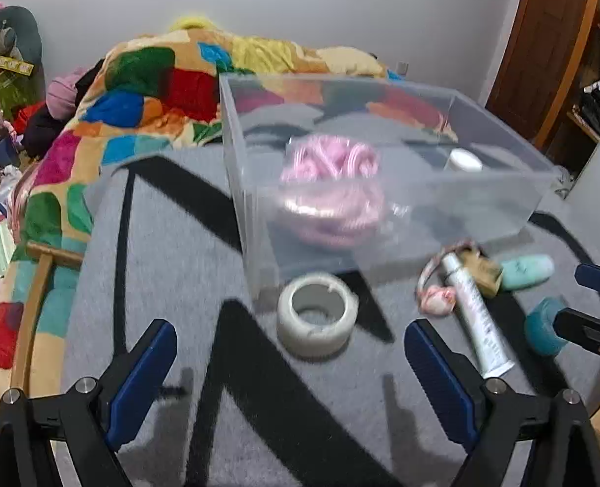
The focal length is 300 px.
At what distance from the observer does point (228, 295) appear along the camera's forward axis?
0.17 m

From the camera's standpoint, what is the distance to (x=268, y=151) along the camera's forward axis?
0.27 metres

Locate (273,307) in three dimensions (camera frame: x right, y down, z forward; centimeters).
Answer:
(-1.5, 3.5, 16.3)

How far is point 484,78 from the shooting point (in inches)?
73.33

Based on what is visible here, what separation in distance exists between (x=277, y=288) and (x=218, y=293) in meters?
0.03

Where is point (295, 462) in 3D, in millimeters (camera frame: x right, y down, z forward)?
(-1, 98, 108)

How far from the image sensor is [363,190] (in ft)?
0.43

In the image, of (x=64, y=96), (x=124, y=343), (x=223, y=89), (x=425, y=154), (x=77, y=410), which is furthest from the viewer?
(x=64, y=96)

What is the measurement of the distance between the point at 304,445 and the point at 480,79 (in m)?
2.70

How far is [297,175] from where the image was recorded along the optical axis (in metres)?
0.21

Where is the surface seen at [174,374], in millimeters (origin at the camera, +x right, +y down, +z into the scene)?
(-62, 66, 130)

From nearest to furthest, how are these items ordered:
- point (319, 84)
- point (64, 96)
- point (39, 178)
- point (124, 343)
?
point (124, 343)
point (319, 84)
point (39, 178)
point (64, 96)

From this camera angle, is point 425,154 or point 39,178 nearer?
point 425,154

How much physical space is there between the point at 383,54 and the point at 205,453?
2062 mm

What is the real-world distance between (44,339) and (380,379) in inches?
12.12

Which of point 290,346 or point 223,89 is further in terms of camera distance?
point 223,89

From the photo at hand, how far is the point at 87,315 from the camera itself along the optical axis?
0.466ft

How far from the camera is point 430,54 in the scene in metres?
1.64

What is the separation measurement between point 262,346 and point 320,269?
55 millimetres

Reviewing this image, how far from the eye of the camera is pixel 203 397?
0.408 feet

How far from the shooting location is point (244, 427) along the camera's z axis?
11.7 cm

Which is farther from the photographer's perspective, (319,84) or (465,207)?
(319,84)

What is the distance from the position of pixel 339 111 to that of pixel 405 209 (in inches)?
6.08
